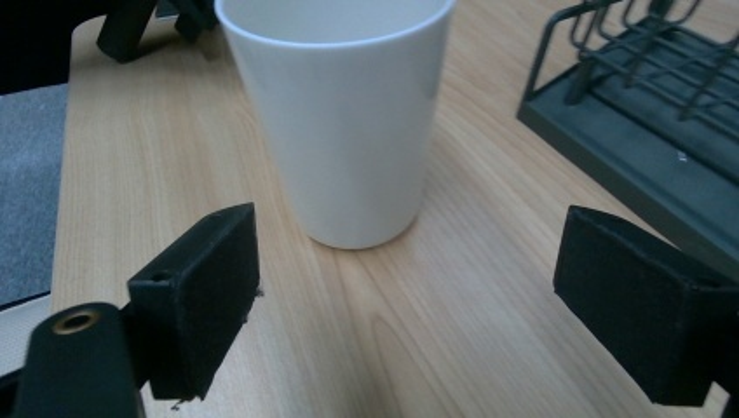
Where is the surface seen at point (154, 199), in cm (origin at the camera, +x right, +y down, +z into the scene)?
(-11.5, -0.5, 20.2)

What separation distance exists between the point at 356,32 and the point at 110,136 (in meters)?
0.176

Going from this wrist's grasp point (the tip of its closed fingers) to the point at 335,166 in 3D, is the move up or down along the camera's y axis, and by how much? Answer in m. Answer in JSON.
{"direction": "up", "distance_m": 0.021}

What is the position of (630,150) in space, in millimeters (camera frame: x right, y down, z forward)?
(131, -29, 189)

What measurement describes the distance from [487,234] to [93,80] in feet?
0.978

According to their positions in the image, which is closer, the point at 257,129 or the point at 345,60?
the point at 345,60

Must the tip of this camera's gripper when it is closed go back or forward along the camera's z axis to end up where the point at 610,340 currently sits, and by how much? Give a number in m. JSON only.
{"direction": "back", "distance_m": 0.034}

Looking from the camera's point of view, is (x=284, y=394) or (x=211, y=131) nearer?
(x=284, y=394)

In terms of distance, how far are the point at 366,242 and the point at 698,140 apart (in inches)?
6.51

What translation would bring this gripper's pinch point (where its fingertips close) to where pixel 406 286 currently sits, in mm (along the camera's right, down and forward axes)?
(8, 27, 53)

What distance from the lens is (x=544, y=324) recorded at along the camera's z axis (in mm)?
152

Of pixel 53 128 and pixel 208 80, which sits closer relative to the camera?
pixel 208 80

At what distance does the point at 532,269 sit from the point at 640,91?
0.397ft

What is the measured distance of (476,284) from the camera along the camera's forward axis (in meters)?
0.164

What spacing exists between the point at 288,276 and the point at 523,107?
0.543 ft

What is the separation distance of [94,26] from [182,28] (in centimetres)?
11.9

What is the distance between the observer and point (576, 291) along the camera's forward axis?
0.288 ft

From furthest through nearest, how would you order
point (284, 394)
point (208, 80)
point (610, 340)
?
point (208, 80), point (284, 394), point (610, 340)

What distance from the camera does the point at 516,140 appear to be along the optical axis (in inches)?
8.68

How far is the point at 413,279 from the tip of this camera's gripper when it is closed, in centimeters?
6.1

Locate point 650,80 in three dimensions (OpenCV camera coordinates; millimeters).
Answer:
(148, -67, 197)

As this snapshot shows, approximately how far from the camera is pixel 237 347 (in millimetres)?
151

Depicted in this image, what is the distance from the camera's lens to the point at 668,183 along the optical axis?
0.574 feet

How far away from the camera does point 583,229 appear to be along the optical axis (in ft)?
0.278

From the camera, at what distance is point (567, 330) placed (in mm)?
150

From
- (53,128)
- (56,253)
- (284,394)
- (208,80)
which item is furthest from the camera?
(53,128)

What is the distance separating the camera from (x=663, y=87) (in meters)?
0.190
